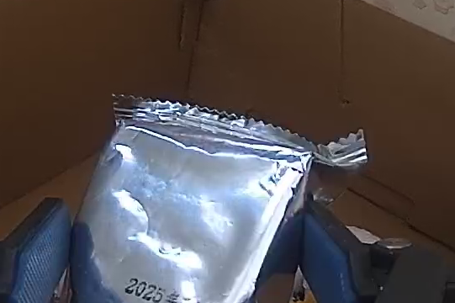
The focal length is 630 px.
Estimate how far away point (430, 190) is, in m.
0.31
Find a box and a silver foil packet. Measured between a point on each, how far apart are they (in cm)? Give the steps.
Box: pixel (6, 82), depth ≈ 27.9 cm
Silver foil packet: pixel (187, 230), depth ≈ 12.7 cm
Difference across the image ≈ 8.7 cm
Depth difference = 27.9 − 12.7 = 15.2 cm
Total distance = √(difference across the image² + depth difference²) = √(8.7² + 15.2²) = 17.5 cm
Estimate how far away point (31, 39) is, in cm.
28.2
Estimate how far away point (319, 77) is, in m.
0.33
